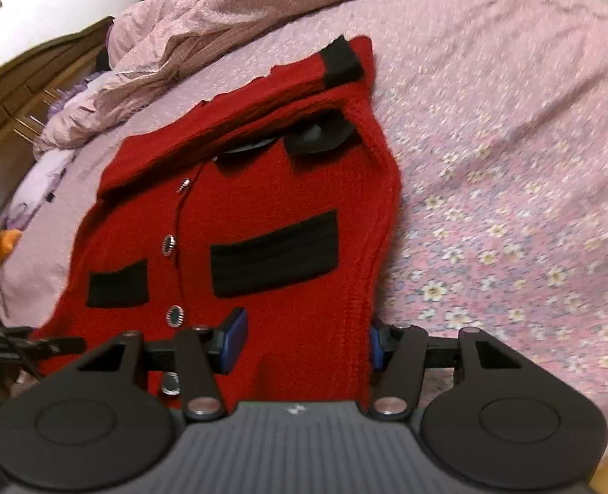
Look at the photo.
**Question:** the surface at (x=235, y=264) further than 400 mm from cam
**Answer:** No

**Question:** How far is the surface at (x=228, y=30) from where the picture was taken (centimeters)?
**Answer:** 64.9 cm

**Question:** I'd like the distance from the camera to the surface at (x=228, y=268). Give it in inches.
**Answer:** 9.7 in

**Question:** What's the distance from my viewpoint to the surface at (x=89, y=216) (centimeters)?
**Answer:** 36.7 cm

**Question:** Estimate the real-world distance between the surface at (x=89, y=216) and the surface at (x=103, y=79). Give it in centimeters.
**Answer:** 150.7 cm

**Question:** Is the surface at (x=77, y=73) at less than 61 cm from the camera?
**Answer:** No

